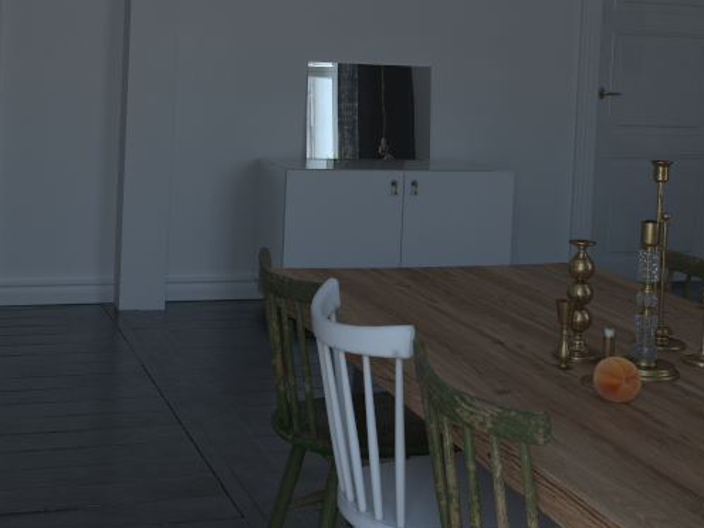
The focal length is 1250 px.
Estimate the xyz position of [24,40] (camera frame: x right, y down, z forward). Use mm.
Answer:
(-1585, -1076, 5973)

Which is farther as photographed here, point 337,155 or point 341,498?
point 337,155

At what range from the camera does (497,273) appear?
360 centimetres

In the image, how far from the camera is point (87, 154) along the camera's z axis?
6.17 meters

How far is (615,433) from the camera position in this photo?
215cm

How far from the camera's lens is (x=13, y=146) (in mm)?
6053

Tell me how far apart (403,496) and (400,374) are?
0.24m

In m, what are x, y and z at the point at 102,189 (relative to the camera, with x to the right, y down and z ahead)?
(-1.24, -0.37, 6.23)

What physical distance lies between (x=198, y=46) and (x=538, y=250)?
2261 millimetres

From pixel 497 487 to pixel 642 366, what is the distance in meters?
0.68

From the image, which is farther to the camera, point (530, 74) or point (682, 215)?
point (682, 215)

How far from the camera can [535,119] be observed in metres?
6.95

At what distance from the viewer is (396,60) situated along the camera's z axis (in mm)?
6614

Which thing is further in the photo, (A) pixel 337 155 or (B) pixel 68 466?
(A) pixel 337 155

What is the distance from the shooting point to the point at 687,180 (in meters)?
7.41

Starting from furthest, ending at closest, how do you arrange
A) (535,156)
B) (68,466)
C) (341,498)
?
(535,156) > (68,466) > (341,498)

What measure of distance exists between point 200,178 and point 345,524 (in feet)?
10.0

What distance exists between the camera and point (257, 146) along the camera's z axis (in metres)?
6.45

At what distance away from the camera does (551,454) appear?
202 cm

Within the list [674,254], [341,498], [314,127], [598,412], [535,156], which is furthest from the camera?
[535,156]

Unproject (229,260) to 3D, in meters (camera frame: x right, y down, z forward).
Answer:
(-0.63, -0.02, 6.51)

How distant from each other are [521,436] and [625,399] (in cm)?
51

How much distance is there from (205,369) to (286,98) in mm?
1818
